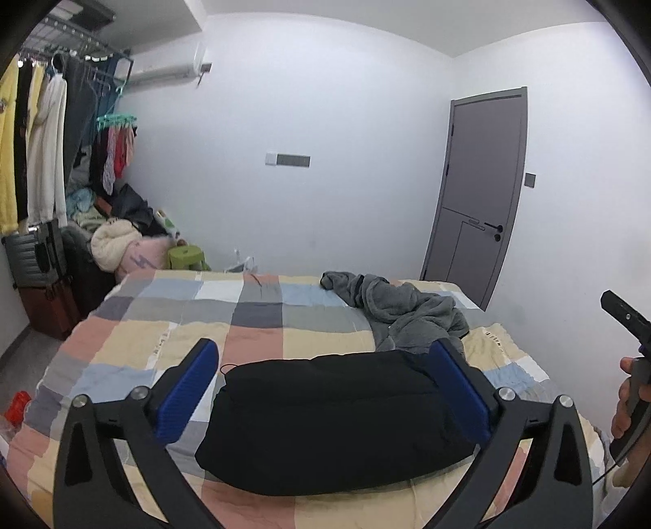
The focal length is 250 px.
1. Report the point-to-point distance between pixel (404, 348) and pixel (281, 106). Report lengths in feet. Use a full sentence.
The 3D distance between pixel (404, 348) and pixel (281, 106) comes to 5.9 ft.
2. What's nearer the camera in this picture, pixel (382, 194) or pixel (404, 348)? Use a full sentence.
Depth-wise, of pixel (382, 194) and pixel (404, 348), the nearer is pixel (404, 348).
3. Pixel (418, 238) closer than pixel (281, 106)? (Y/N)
N
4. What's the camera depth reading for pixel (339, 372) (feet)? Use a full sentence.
From the viewpoint of this photo, pixel (339, 372) is 1.6 ft away.
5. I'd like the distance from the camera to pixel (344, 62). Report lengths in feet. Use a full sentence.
The depth of pixel (344, 62) is 4.9 ft.
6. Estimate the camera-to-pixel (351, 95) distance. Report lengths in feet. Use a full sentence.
The camera is separated from pixel (351, 95) by 5.3 ft.
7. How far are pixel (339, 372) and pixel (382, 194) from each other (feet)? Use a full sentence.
The distance separating pixel (339, 372) and pixel (382, 194) is roughly 5.9 ft.
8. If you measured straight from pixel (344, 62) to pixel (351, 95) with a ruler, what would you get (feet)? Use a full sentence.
Pixel (344, 62) and pixel (351, 95) are 1.0 ft apart.
